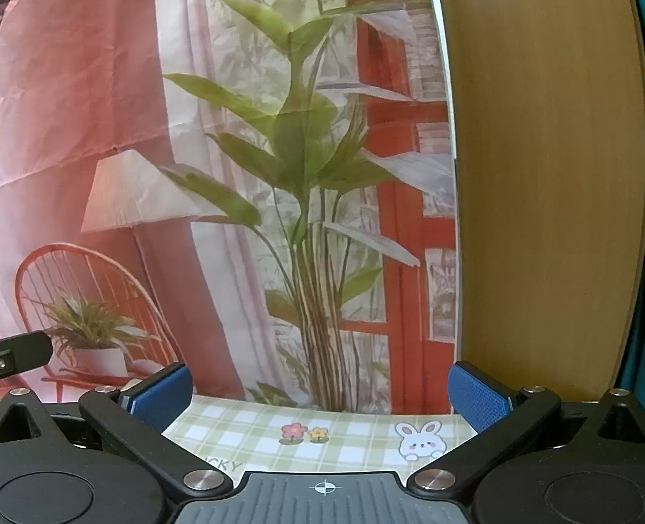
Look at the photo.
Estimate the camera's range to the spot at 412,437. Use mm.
560 mm

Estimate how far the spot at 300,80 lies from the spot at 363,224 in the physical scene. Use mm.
216 mm

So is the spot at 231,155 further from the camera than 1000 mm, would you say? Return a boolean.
False

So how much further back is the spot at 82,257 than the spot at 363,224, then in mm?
89 mm

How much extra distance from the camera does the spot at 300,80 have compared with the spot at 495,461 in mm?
424 mm

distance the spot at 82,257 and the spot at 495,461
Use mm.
750 mm

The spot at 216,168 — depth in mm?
547 mm

